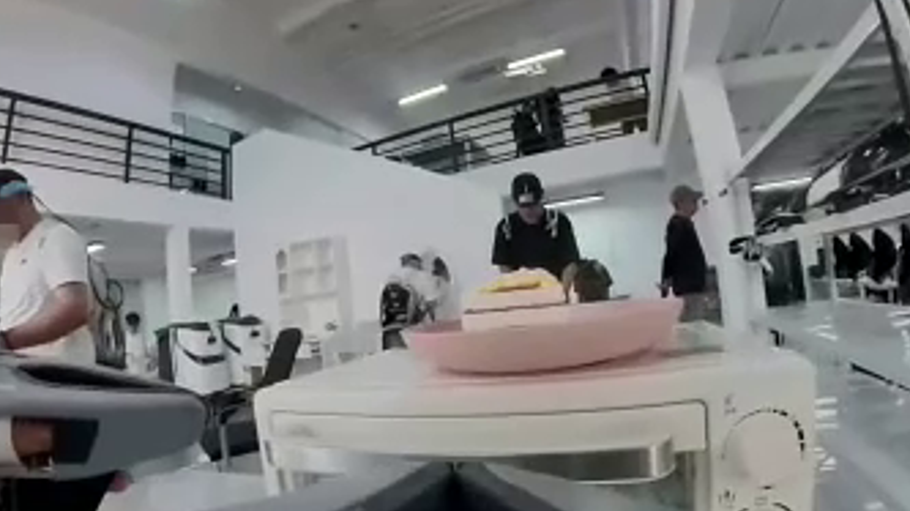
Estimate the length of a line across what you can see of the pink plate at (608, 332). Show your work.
True span ≈ 18.9 cm
Opposite edges: (421, 357), (673, 324)
Span in pixels = √((673 - 421)² + (357 - 324)²) = 254 px
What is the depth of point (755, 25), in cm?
221.0
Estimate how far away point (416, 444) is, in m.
0.276
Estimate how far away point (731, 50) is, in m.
2.525
